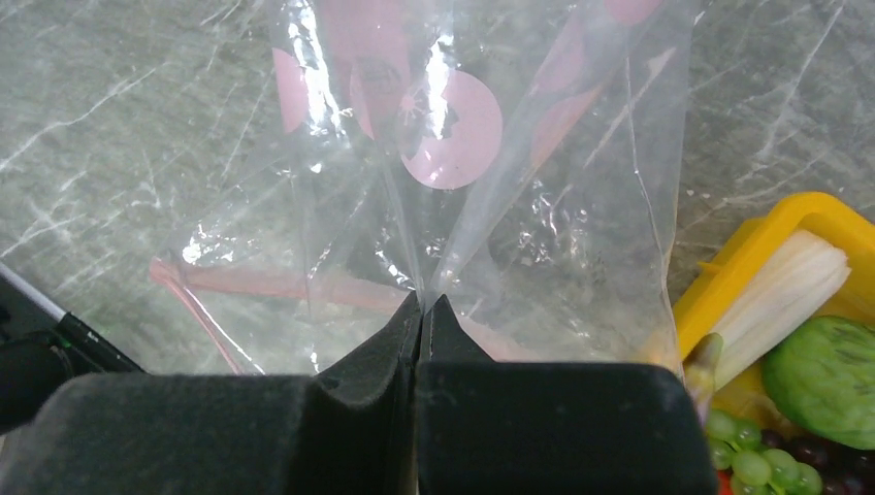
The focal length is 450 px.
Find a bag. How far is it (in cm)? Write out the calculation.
Position in the image: (529, 108)
Endpoints: (236, 186), (677, 186)
Span in the image = 677 − 236 = 441 px
Physical span ≈ 31.9 cm
Depth = focal length × physical span / span in the image = 450 × 31.9 / 441 = 32.6 cm
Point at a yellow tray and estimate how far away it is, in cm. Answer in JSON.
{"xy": [812, 211], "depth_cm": 24.4}
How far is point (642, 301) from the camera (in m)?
0.316
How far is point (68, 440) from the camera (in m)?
0.031
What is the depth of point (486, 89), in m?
0.312
